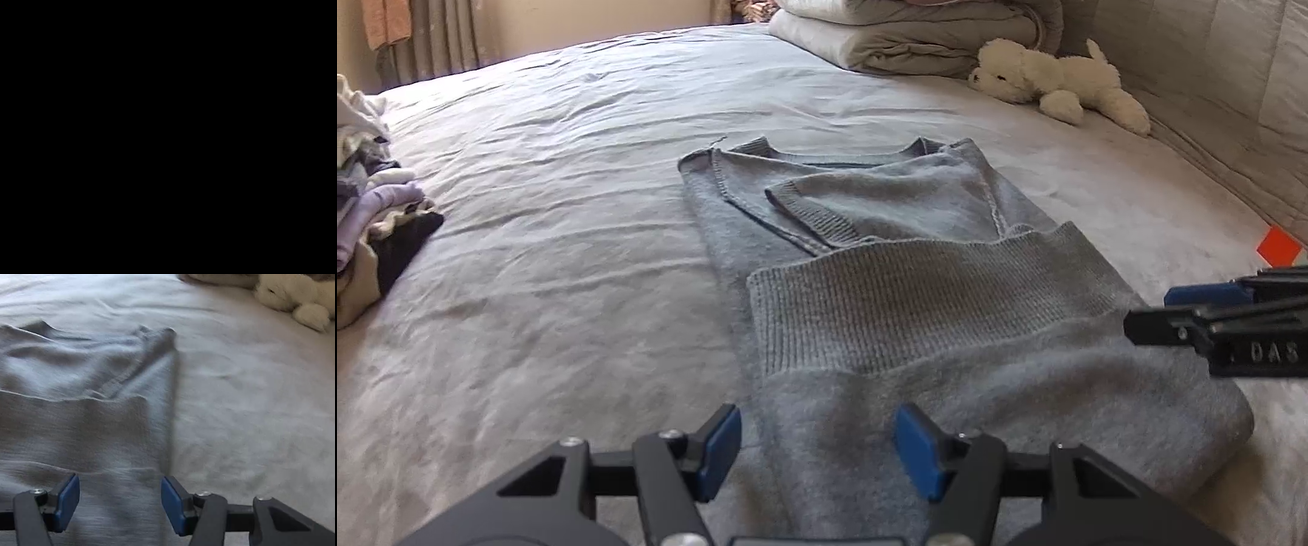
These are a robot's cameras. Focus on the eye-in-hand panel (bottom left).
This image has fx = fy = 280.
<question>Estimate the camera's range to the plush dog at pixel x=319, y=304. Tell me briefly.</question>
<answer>51.3cm, roughly.</answer>
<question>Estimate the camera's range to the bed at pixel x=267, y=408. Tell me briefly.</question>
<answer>28.7cm, roughly.</answer>
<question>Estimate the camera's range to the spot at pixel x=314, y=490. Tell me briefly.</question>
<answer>20.3cm, roughly.</answer>
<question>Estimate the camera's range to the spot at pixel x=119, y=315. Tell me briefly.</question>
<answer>45.4cm, roughly.</answer>
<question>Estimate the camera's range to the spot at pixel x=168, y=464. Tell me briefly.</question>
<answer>20.7cm, roughly.</answer>
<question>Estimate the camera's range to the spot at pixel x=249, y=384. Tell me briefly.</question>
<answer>32.2cm, roughly.</answer>
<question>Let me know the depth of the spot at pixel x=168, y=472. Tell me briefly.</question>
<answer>I'd estimate 20.2cm.</answer>
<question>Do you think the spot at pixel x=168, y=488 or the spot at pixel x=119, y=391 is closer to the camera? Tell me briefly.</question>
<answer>Should be the spot at pixel x=168, y=488.</answer>
